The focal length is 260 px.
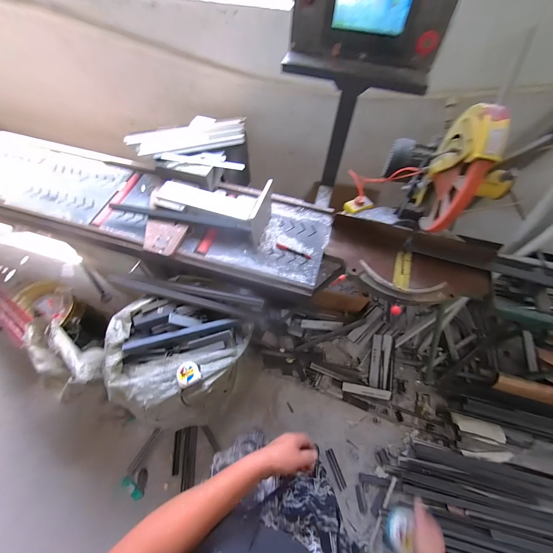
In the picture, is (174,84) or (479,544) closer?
(479,544)

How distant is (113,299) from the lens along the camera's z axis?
1.60 m

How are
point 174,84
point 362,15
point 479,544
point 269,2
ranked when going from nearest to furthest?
1. point 362,15
2. point 269,2
3. point 479,544
4. point 174,84

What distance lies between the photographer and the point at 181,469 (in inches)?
47.00

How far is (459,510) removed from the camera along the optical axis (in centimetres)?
109.8

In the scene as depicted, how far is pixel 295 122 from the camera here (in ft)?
4.55

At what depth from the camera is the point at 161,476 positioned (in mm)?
1176

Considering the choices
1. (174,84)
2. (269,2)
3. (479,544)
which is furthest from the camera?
(174,84)

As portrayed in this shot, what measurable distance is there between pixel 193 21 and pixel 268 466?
149.2 centimetres

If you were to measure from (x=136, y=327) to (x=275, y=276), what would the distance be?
49.5 centimetres

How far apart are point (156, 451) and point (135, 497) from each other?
0.18m

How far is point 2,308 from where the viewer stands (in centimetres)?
120.1

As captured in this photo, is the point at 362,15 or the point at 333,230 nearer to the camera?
the point at 362,15

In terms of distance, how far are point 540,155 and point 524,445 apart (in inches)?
49.78

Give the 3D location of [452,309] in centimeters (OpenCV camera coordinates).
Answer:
(91.1, 17.1, 133.8)

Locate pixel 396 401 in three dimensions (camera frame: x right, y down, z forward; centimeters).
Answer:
(63.9, 67.0, 138.2)

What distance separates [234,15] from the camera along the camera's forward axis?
97.7 cm

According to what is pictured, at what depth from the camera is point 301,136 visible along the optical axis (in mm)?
1426

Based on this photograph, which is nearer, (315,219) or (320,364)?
(315,219)

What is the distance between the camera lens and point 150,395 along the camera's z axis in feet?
2.54

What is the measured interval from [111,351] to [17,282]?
1.44 metres

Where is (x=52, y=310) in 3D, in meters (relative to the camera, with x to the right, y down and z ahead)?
(-1.039, 0.157, 1.198)

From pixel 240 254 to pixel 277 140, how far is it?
945 mm
